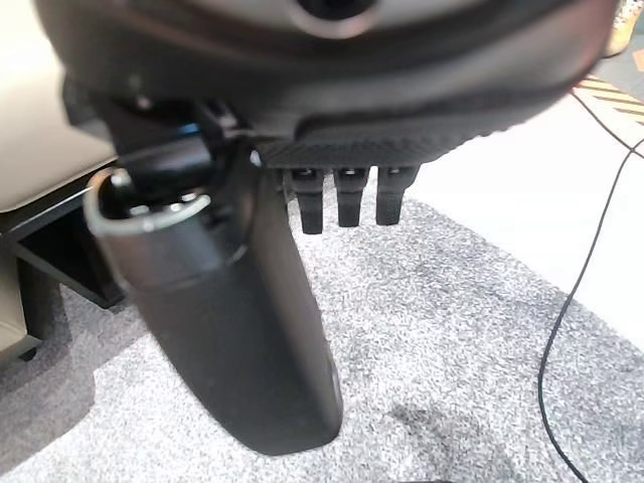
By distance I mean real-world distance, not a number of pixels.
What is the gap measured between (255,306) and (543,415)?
17.21 inches

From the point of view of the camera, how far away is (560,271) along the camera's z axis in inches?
17.80

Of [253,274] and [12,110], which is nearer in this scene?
[253,274]

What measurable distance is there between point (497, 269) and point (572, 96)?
53.5cm

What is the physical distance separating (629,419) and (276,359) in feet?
1.58

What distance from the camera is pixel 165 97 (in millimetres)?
55

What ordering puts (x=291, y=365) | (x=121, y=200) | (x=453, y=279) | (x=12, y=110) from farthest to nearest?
(x=453, y=279) → (x=12, y=110) → (x=291, y=365) → (x=121, y=200)

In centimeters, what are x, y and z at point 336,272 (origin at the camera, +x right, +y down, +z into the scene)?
(2.6, 3.4, 49.9)

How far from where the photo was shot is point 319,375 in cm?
9.7

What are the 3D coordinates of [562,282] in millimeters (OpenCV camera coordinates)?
(355, 44, 442)

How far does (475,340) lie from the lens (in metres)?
0.41

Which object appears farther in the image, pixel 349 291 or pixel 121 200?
pixel 349 291

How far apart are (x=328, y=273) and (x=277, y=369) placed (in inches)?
16.46

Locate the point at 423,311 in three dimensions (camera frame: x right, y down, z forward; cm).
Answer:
(15.1, 8.7, 44.3)

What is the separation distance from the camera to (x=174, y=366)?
7.6cm

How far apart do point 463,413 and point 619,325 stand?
247 millimetres

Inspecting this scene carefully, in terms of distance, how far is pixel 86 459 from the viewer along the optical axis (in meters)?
0.37

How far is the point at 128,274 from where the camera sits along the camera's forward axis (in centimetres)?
6.3

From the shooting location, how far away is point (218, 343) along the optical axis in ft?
0.24

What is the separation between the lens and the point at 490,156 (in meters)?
0.61

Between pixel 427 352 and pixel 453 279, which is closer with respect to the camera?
pixel 427 352

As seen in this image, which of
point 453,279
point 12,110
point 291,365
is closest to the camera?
point 291,365

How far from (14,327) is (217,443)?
0.31m
